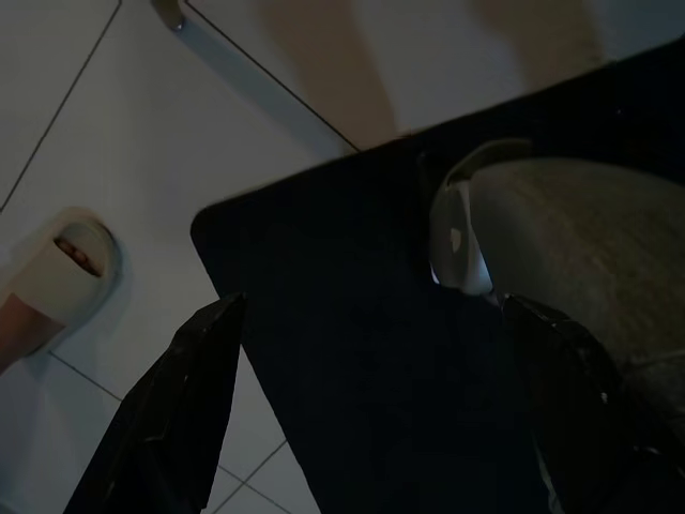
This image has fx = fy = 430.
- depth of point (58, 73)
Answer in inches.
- 20.0 in from the camera.
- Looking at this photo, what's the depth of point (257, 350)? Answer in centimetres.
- Its depth is about 61.9 cm.
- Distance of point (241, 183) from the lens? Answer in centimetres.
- Depth: 55.0 cm.
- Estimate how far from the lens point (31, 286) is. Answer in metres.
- 0.513 m.
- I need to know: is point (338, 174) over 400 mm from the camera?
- yes
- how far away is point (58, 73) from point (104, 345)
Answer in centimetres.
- Estimated: 35.9 cm.
